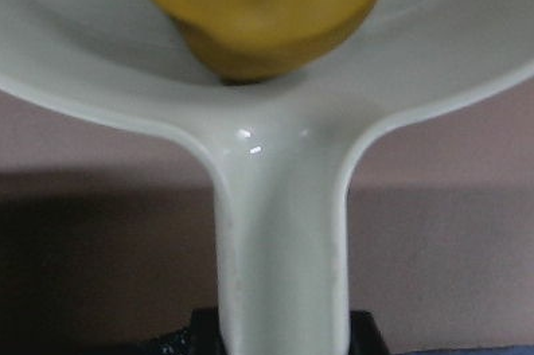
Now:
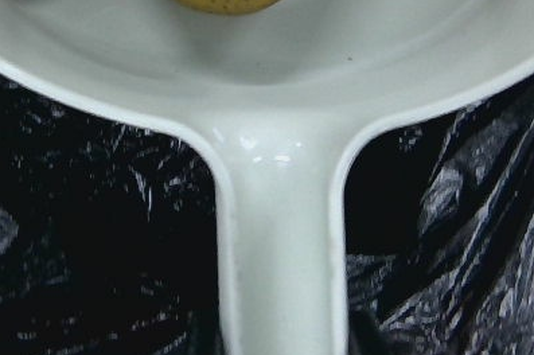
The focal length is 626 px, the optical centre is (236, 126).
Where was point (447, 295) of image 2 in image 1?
out of view
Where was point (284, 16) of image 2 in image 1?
out of view
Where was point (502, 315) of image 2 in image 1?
out of view
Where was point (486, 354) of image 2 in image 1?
out of view
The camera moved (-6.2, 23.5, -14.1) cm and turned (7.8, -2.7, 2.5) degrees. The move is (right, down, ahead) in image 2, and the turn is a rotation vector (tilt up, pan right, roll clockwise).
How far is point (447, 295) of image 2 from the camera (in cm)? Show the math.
Match in image 1: out of view, so can't triangulate
Estimated depth ≈ 30.6 cm
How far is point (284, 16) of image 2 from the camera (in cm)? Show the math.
Match in image 1: out of view, so can't triangulate
Estimated depth ≈ 20.2 cm
